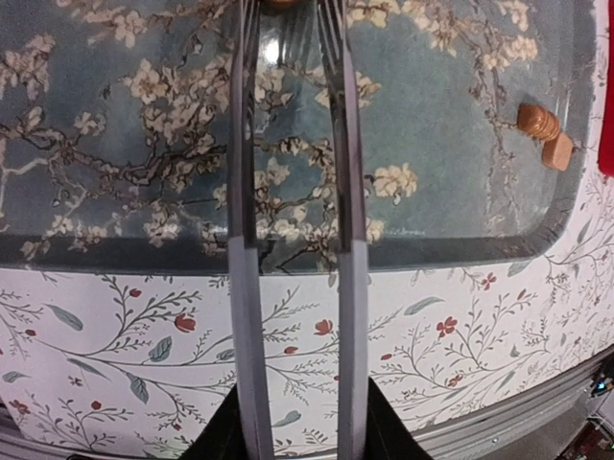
Your fingertips get to the ribbed tan chocolate seen at (557, 150) if you move the hand 17.1 centimetres to the right, 5.9 centimetres up and 11.5 centimetres forward.
